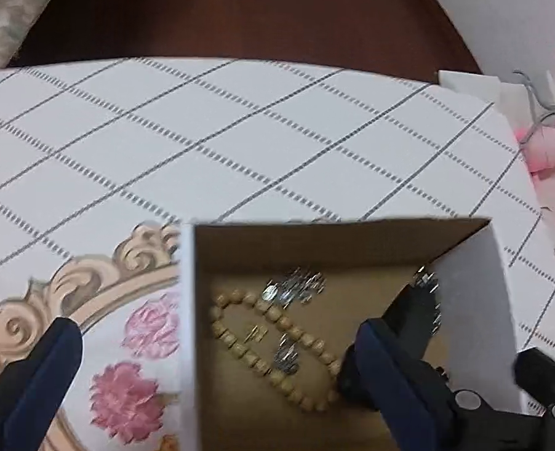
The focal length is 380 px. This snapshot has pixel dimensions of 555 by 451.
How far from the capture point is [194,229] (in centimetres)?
16.7

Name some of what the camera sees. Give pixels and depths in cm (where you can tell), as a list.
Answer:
- table (213, 131): 27.1 cm
- wooden bead bracelet (275, 352)
- open white cardboard box (189, 352): 14.2 cm

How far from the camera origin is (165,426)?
18.6 centimetres

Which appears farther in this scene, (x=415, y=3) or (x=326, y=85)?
(x=415, y=3)

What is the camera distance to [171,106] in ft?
0.90

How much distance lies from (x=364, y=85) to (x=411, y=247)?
0.561 ft

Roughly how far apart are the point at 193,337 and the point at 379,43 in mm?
1170

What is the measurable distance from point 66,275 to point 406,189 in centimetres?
25.1

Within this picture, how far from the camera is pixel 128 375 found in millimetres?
194

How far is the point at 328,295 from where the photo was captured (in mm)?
236

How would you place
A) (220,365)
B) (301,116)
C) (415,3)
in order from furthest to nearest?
(415,3)
(301,116)
(220,365)

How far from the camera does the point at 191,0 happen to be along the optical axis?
3.278 ft

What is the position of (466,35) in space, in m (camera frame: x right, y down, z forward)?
(0.652, -0.608, 1.028)

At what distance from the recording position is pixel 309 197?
26.3 centimetres

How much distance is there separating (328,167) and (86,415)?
9.19 inches

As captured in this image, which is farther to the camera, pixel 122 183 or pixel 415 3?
pixel 415 3

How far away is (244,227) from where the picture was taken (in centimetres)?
17.2

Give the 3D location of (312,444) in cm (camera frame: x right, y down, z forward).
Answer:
(2.5, 12.9, 19.7)
